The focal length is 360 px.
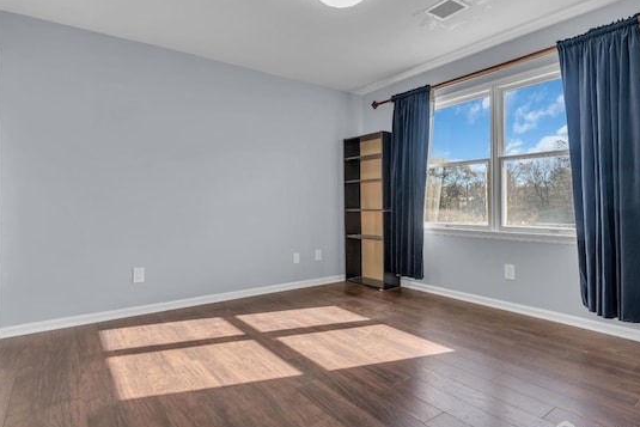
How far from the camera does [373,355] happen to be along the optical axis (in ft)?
7.79

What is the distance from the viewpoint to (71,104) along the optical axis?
2.82 m

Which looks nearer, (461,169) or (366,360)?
(366,360)

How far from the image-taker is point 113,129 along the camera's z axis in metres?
3.01

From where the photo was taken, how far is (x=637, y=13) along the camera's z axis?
2.55m

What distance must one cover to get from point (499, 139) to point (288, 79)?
2.31 metres

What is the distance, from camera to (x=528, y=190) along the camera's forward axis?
10.7 feet

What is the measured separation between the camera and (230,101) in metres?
3.70

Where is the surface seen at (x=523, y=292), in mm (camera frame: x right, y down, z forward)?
(1738, 673, 3249)

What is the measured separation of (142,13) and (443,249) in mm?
3477

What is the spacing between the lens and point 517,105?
3.30 m

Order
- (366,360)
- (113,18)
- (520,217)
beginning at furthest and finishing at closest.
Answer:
(520,217)
(113,18)
(366,360)

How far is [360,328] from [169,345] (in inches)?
56.0

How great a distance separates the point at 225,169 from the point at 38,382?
2280 millimetres

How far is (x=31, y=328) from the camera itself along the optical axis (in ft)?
8.75

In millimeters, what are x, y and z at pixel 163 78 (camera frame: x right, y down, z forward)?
(-1463, -1260, 3266)

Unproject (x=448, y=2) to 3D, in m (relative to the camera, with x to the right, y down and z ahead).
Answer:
(0.93, -1.54, 2.66)

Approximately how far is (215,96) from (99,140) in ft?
3.87

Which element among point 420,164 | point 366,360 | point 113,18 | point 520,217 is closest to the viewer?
point 366,360

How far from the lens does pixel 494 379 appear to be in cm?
208

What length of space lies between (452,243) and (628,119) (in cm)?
173

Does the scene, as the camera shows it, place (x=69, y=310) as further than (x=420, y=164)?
No

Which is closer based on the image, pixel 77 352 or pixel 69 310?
pixel 77 352
